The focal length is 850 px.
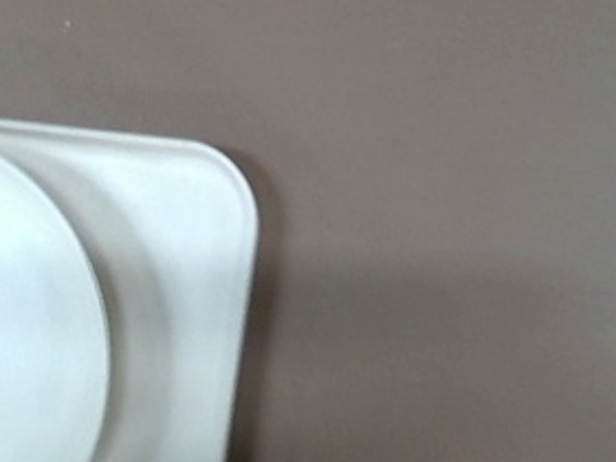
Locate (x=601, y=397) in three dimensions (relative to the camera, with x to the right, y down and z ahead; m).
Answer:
(0.112, 0.063, 0.319)

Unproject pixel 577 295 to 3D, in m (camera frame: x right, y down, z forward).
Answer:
(0.103, 0.025, 0.324)

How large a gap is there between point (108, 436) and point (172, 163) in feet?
0.41

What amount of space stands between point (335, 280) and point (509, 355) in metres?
0.08

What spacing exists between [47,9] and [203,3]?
0.08 m

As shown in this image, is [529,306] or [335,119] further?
[335,119]

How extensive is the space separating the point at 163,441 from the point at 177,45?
171 millimetres

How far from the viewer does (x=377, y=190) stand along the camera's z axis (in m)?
0.35

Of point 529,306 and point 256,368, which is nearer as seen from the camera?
point 529,306

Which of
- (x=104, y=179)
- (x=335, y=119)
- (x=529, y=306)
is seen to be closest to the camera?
(x=529, y=306)

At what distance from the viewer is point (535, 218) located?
0.33m

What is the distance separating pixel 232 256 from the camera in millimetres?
358

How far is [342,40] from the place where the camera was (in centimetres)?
35.5

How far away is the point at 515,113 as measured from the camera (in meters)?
0.34

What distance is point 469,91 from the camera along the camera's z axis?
34.0cm

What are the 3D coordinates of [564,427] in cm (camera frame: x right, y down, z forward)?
(9.9, 7.6, 32.2)

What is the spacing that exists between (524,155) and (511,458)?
118mm

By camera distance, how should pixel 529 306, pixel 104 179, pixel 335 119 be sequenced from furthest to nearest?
pixel 104 179
pixel 335 119
pixel 529 306

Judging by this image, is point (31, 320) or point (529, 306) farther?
point (31, 320)

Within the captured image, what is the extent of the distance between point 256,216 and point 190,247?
0.107 feet

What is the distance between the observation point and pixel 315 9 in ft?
1.18

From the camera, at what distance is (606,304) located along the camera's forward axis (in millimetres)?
321

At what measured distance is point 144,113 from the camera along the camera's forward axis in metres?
0.38
